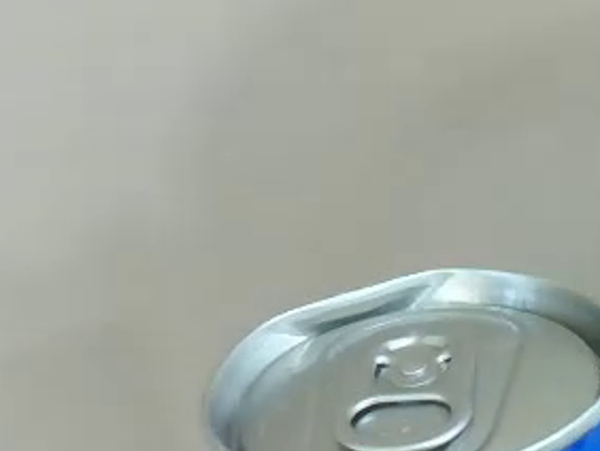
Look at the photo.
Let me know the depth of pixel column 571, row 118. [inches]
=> 6.8
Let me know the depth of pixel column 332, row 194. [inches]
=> 7.0
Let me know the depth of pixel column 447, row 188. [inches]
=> 7.0
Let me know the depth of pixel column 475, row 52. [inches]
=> 6.6
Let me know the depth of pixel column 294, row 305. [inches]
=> 7.4
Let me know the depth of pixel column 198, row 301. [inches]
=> 7.3
